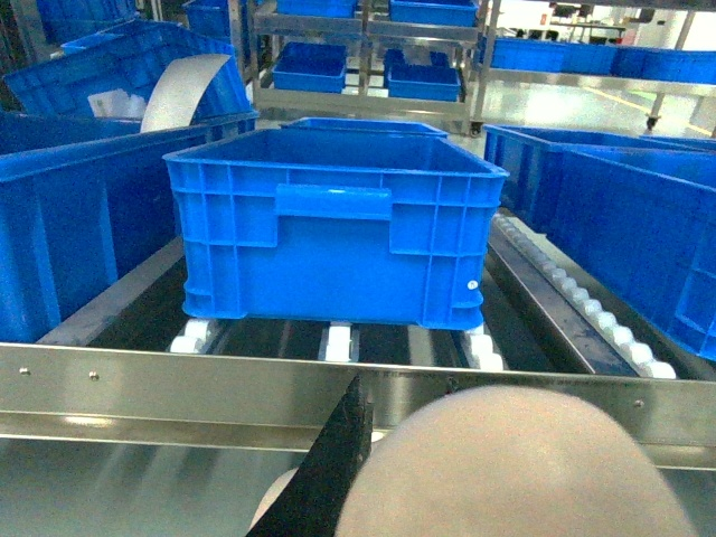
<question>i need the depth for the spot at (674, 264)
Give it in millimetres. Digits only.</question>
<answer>495</answer>
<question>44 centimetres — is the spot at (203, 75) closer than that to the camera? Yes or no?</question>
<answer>No</answer>
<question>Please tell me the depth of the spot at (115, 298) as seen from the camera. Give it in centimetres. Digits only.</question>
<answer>46.5</answer>
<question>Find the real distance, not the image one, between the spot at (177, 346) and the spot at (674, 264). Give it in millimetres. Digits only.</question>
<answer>530</answer>
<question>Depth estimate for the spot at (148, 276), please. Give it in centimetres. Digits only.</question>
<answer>51.6</answer>
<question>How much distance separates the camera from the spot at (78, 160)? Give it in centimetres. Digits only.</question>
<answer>42.0</answer>
